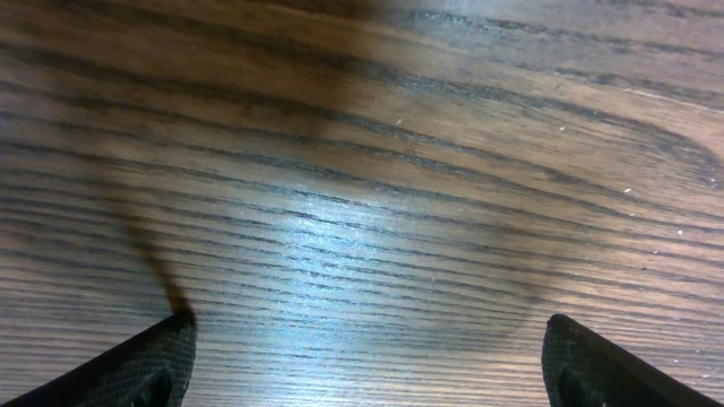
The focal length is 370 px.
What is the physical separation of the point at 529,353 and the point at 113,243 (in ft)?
0.395

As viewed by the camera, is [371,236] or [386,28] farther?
[371,236]

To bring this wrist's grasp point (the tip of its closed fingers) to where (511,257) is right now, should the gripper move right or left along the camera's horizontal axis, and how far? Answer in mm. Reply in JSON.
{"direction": "right", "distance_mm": 38}

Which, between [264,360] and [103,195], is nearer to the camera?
[103,195]

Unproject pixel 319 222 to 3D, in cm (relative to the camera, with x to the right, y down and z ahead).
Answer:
(-1.0, 0.4, 8.2)

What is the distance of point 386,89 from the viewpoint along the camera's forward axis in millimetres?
67

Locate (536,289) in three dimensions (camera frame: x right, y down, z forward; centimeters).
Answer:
(4.7, 2.3, 10.0)

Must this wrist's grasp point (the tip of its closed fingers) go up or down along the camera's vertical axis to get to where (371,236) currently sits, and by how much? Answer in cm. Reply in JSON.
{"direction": "up", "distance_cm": 2.6}

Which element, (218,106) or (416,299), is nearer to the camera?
(218,106)

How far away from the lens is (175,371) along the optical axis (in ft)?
0.281

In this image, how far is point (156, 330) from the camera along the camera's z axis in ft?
0.261

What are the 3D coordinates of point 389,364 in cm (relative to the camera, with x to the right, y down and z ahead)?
(0.8, 5.0, 11.4)

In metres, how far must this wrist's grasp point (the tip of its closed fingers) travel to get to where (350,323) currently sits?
0.007

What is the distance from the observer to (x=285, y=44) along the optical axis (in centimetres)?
6.1

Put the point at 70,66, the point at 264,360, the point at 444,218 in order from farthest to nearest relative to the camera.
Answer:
the point at 264,360 → the point at 444,218 → the point at 70,66

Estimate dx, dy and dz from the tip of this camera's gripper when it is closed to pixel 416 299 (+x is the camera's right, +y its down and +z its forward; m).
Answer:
(0.015, -0.008, 0.003)

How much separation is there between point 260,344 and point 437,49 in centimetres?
8.8

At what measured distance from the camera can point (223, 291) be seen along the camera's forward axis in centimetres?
9.1

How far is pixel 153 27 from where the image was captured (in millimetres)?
58

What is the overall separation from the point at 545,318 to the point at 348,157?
78mm

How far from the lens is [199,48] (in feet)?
0.198

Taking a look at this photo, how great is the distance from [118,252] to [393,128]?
67 millimetres

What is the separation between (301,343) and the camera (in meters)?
0.105

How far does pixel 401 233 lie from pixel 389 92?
0.109ft

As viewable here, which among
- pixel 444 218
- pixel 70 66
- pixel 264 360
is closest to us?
pixel 70 66

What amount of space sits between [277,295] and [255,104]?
49 mm

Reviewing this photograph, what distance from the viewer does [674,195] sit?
8.5cm
